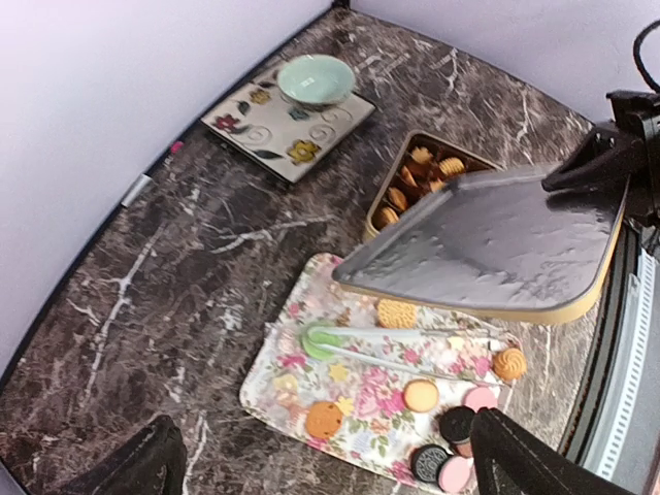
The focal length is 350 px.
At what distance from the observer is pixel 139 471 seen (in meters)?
0.065

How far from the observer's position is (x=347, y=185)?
1.624 feet

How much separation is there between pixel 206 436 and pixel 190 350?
0.106 metres

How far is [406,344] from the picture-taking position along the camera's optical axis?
401 millimetres

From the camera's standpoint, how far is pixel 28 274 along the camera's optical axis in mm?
378

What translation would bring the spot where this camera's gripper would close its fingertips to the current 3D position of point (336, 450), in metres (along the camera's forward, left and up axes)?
(0.253, -0.014, -0.166)

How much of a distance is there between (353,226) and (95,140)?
14.80 inches

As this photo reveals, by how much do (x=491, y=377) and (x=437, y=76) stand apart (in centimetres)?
54.2

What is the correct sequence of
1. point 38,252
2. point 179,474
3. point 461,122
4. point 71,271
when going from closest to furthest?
1. point 179,474
2. point 38,252
3. point 71,271
4. point 461,122

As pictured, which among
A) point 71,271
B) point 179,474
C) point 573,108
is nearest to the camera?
point 179,474

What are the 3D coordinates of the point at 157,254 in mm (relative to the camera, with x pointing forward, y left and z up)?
(447, 223, -7)

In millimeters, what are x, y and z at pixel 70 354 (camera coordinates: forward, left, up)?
(384, 341, -143)

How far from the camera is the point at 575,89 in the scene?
582mm

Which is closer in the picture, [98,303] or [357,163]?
[98,303]

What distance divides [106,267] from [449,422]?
1.588 ft

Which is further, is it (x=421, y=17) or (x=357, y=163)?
(x=421, y=17)

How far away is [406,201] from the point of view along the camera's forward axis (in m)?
0.441

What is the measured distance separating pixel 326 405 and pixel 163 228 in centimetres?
31.8

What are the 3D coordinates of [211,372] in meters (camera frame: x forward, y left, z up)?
(0.387, 0.129, -0.146)

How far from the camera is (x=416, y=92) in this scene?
22.96 inches

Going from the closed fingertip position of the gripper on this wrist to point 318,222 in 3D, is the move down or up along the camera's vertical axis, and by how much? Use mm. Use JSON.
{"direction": "up", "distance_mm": 89}

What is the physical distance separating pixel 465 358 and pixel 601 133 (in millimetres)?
298

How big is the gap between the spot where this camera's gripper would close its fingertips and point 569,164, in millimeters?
240

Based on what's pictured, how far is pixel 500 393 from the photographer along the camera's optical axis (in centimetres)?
37.2

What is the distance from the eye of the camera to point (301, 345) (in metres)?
0.398

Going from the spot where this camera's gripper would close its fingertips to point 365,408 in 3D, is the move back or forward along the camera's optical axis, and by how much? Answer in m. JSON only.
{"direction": "forward", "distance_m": 0.277}

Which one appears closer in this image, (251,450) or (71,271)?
(251,450)
